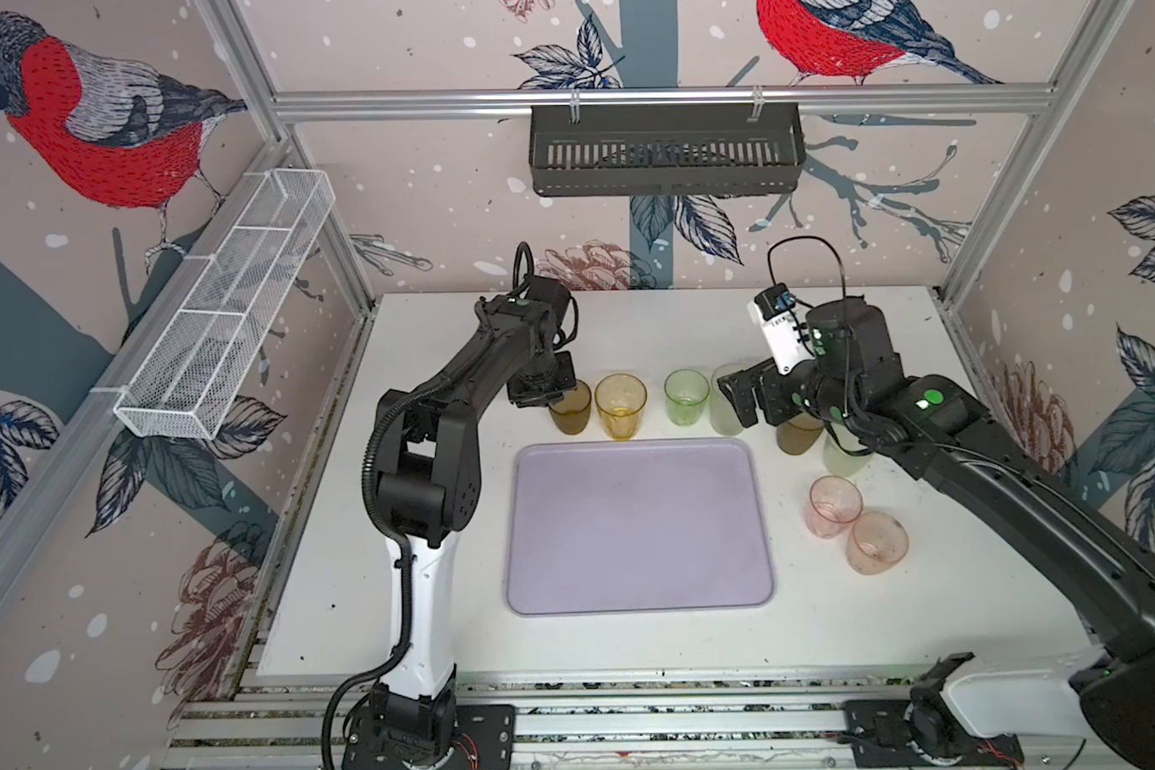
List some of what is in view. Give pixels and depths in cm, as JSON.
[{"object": "lilac plastic tray", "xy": [648, 526], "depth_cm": 91.1}]
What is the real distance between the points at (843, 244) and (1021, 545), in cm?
76.0
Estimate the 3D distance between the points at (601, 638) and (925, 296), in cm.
90.3
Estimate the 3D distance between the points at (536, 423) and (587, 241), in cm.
36.3
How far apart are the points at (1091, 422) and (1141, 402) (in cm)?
8.4
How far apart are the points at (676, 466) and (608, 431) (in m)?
0.122
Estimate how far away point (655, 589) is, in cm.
86.2
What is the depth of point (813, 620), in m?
0.840
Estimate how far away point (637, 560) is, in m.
0.883
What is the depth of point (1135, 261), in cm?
79.1
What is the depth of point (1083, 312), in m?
0.891
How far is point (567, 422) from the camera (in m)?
1.014
